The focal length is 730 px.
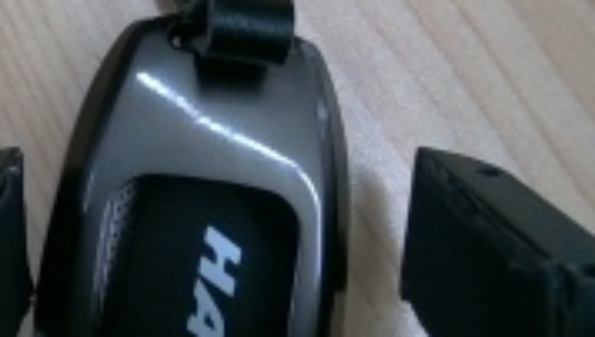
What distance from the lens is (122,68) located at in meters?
0.10

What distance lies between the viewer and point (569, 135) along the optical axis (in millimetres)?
127

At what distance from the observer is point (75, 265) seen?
8.5 centimetres

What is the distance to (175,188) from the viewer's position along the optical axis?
95mm

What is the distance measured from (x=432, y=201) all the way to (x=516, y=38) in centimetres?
4.9

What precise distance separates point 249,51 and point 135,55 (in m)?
0.02

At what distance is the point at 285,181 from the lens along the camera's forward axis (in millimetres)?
97

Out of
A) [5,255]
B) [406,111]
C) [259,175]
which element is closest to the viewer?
[5,255]

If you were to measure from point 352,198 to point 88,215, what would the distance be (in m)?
0.04

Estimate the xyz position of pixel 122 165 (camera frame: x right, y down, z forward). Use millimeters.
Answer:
(-23, 0, 94)

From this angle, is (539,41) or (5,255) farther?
(539,41)

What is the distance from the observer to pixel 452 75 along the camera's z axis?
0.409 ft

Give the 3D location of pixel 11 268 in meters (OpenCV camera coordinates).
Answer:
(-0.033, 0.012, 0.079)

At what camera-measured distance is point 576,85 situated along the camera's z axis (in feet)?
0.42

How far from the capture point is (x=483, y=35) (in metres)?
0.13

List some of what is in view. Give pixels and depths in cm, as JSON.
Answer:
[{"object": "dark glossy key fob", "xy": [185, 325], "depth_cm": 9.4}]

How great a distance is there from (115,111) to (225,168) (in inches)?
0.65

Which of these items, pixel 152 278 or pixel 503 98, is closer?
pixel 152 278
